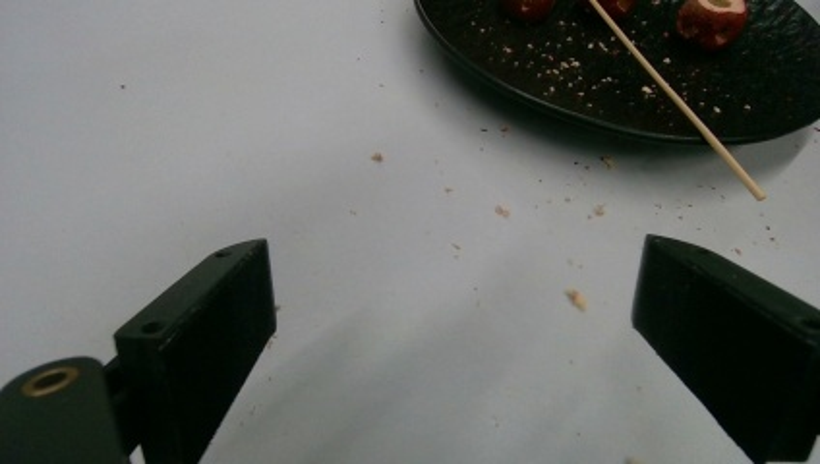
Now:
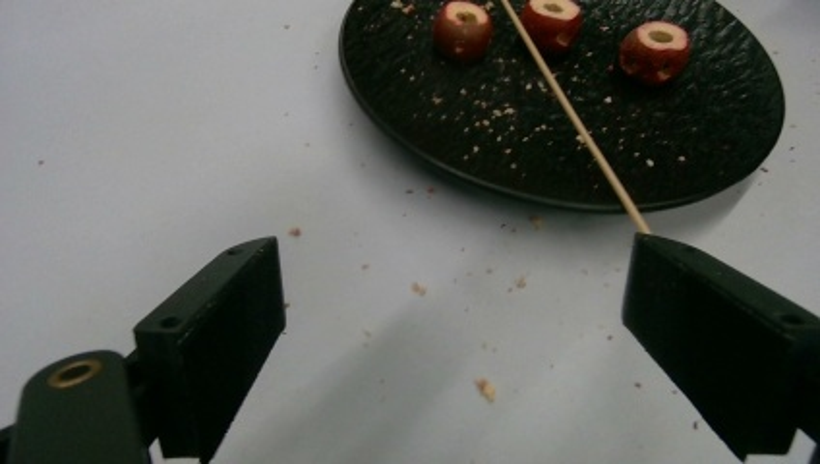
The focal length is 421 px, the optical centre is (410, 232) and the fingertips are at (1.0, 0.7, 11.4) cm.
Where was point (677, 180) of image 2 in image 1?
[747, 123]
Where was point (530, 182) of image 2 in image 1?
[609, 117]
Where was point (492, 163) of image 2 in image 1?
[569, 100]
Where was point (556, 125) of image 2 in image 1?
[621, 78]
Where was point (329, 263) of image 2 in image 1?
[413, 186]
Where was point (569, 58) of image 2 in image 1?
[625, 25]
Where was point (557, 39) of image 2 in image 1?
[618, 4]
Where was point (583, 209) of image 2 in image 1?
[663, 139]
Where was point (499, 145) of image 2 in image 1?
[572, 90]
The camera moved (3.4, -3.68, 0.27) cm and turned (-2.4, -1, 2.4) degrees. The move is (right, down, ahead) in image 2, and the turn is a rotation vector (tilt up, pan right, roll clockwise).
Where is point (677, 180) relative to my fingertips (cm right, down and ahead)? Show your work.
Same point in image 1: (747, 123)
Lens distortion: small
With the camera's turn undone = (747, 123) rotated by (2.4, 1, -2.4) degrees = (758, 88)
Parallax in y = 88 − 180 = -92 px
Pixels from centre = 88 − 232 = -144 px
Depth = (focal length × move down − pixels from centre × move ahead) ÷ parallax = (421 × (-3.68) − (-144) × 0.27) ÷ (-92) = (-1549.28 − (-38.88)) ÷ (-92) = -1510.4 ÷ (-92) = 16.4 cm
Right of the camera = (x − centre x) × depth ÷ focal length = (677 − 410) × 16.4 ÷ 421 = 10.4 cm
Down from the camera = (y − centre y) × depth ÷ focal length = (180 − 232) × 16.4 ÷ 421 = -2.0 cm
Offset = (right, down, depth) − fingertips = (10.4, -2.0, 16.4) − (1.0, 0.7, 11.4) = (9.4, -2.7, 5.0) cm
Between the fingers? no
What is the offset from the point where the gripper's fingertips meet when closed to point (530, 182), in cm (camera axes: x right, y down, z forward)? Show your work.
Same point in image 1: (609, 117)
Lens distortion: small
With the camera's turn undone = (609, 117) rotated by (2.4, 1, -2.4) degrees = (615, 88)
Parallax in y = 88 − 182 = -94 px
Pixels from centre = 88 − 232 = -144 px
Depth = (focal length × move down − pixels from centre × move ahead) ÷ parallax = (421 × (-3.68) − (-144) × 0.27) ÷ (-94) = (-1549.28 − (-38.88)) ÷ (-94) = -1510.4 ÷ (-94) = 16.1 cm
Right of the camera = (x − centre x) × depth ÷ focal length = (530 − 410) × 16.1 ÷ 421 = 4.6 cm
Down from the camera = (y − centre y) × depth ÷ focal length = (182 − 232) × 16.1 ÷ 421 = -1.9 cm
Offset = (right, down, depth) − fingertips = (4.6, -1.9, 16.1) − (1.0, 0.7, 11.4) = (3.6, -2.6, 4.7) cm
Between the fingers? no
